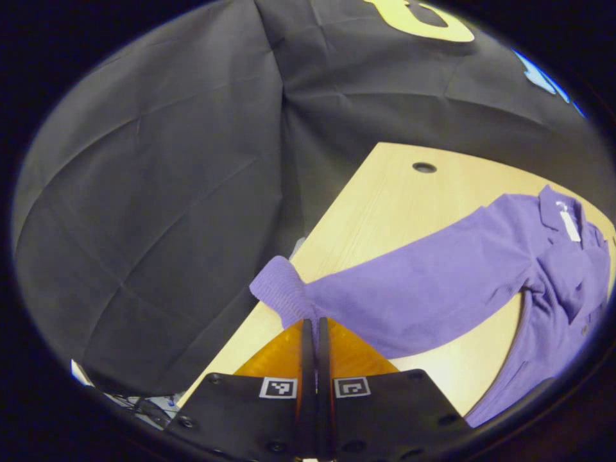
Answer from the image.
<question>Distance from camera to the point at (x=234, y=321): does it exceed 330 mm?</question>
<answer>yes</answer>
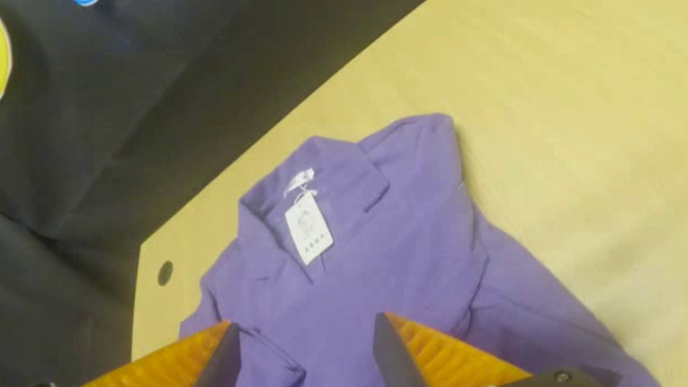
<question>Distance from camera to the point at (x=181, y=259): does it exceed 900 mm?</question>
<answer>no</answer>
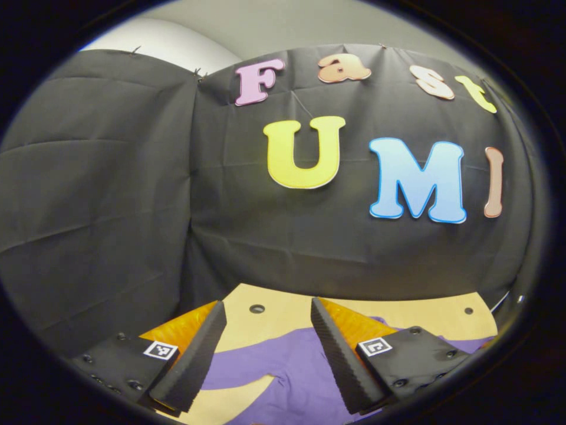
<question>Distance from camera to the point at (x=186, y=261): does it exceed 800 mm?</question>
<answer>yes</answer>
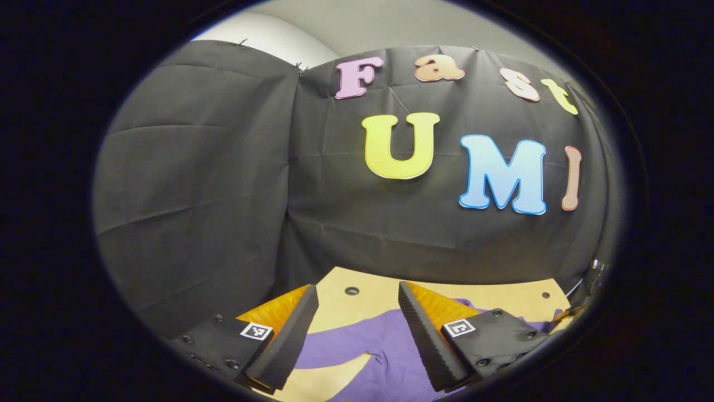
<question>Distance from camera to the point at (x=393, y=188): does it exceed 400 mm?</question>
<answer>yes</answer>
